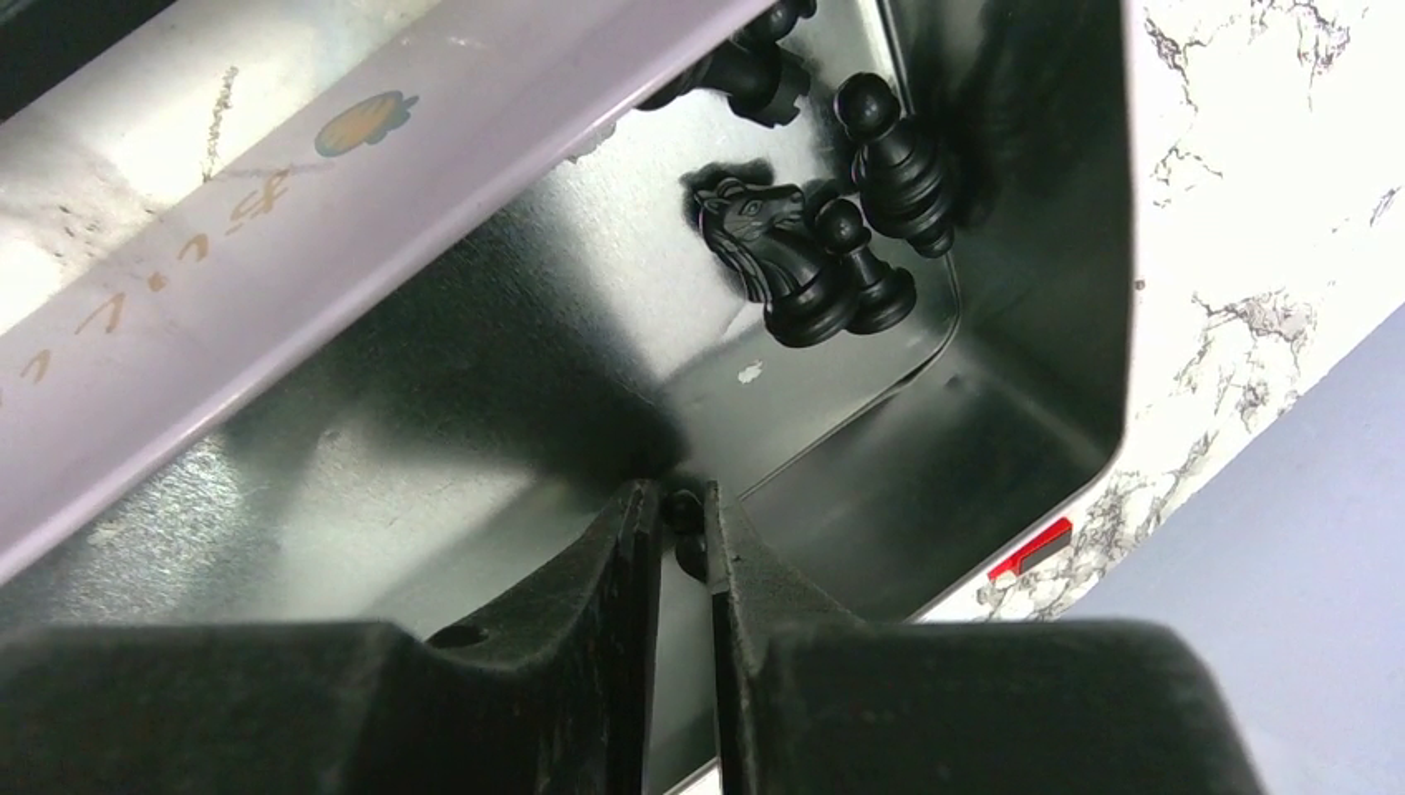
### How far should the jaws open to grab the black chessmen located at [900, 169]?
0.014 m

